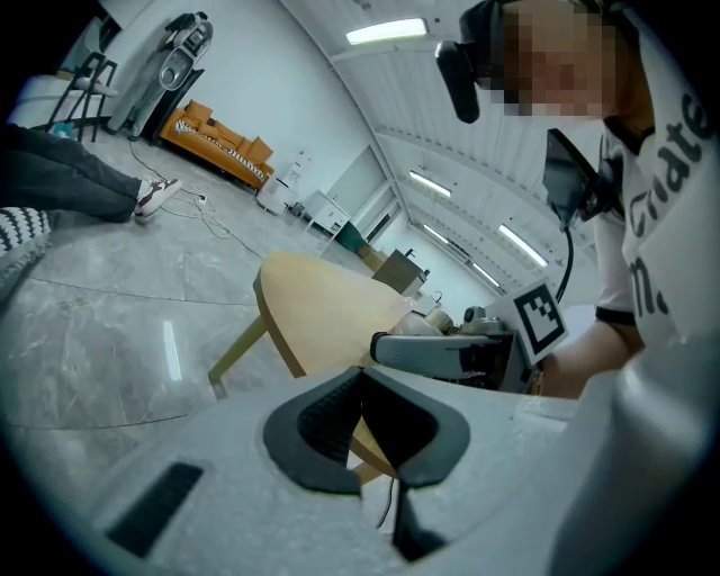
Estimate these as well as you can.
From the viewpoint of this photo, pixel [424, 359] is 11.9 centimetres away.
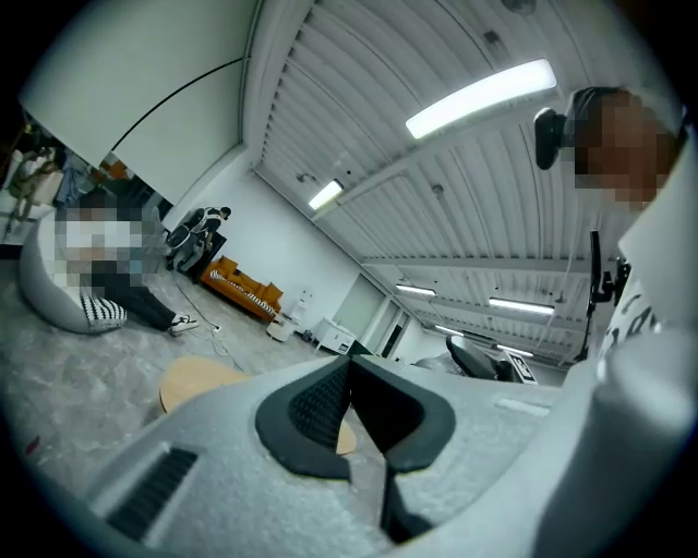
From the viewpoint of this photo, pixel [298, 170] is 283.9 centimetres away.
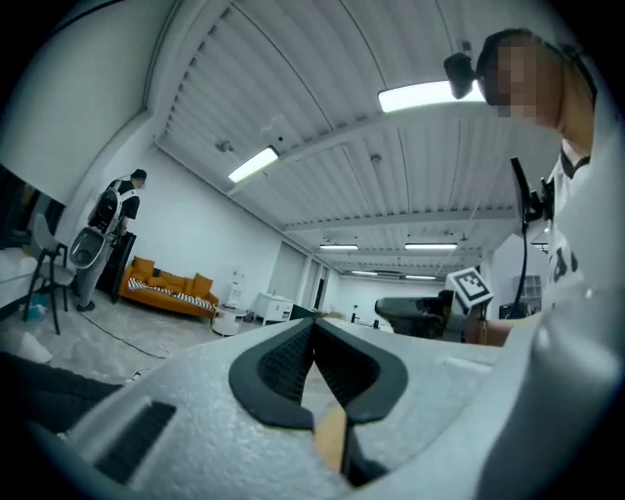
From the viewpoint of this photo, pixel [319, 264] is 636.1 centimetres away.
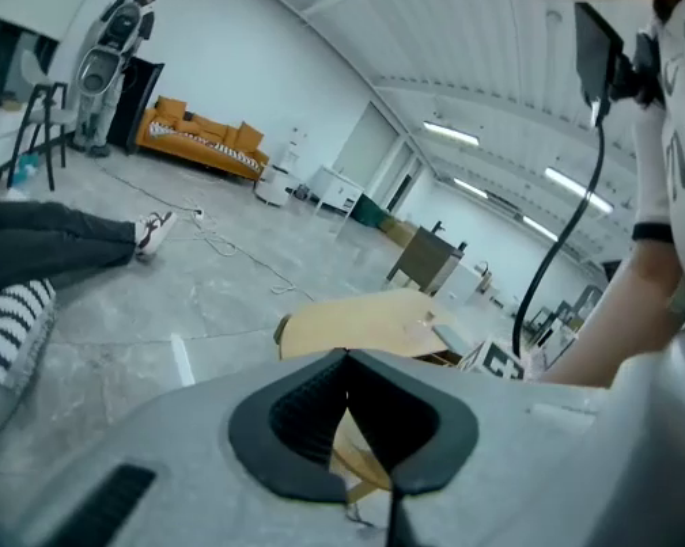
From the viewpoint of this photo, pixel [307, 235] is 232.7 centimetres away.
